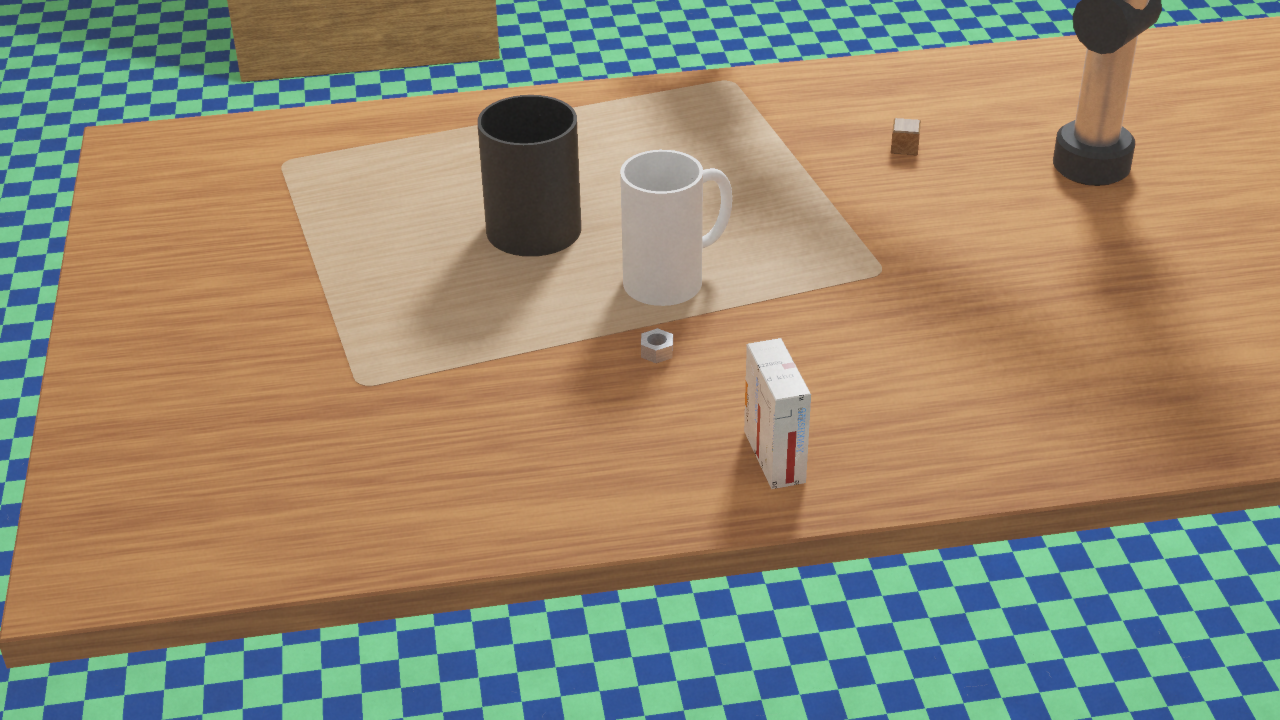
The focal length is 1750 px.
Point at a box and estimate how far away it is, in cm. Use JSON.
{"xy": [777, 413], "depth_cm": 125.9}
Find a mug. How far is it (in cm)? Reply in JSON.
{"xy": [530, 174], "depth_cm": 149.6}
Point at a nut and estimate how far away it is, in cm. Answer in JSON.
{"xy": [656, 345], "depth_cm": 142.3}
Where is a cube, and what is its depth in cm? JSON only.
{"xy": [905, 136], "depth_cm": 166.3}
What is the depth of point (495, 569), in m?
1.242
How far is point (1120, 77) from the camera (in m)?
1.572
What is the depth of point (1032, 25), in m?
3.883
